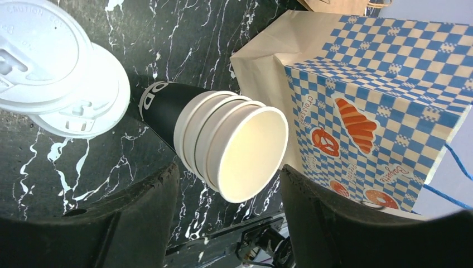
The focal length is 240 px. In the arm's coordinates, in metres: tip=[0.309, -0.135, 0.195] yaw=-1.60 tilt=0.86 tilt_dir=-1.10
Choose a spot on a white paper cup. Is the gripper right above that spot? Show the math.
White paper cup: at (249, 144)
Where the gripper would land: (126, 104)
Gap right in the image ≈ 0.059 m
Gap up in the image ≈ -0.025 m
Image right, in the arm's axes = (cos(yaw), sin(yaw)) = (cos(-1.60), sin(-1.60)) = (-0.029, -1.000)
Image up, in the arm's axes = (-sin(yaw), cos(yaw)) = (1.000, -0.029)
Move = gap right × image right + gap up × image up = 0.059 × (-0.029, -1.000) + (-0.025) × (1.000, -0.029) = (-0.027, -0.058) m
New position = tip + move = (0.309, -0.135) + (-0.027, -0.058) = (0.282, -0.193) m
Length of the move = √((-0.027)² + (-0.058)²) = 0.064 m
Lined up (within 0.02 m)? 0.064 ≥ 0.02, so no
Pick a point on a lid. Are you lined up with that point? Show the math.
Lid: at (89, 117)
Where the gripper would land: (126, 104)
Gap right in the image ≈ -0.036 m
Gap up in the image ≈ -0.003 m
Image right, in the arm's axes = (cos(yaw), sin(yaw)) = (cos(-1.60), sin(-1.60)) = (-0.029, -1.000)
Image up, in the arm's axes = (-sin(yaw), cos(yaw)) = (1.000, -0.029)
Move = gap right × image right + gap up × image up = -0.036 × (-0.029, -1.000) + (-0.003) × (1.000, -0.029) = (-0.002, 0.036) m
New position = tip + move = (0.309, -0.135) + (-0.002, 0.036) = (0.307, -0.099) m
Length of the move = √((-0.002)² + 0.036²) = 0.036 m
Lined up (within 0.02 m)? 0.036 ≥ 0.02, so no
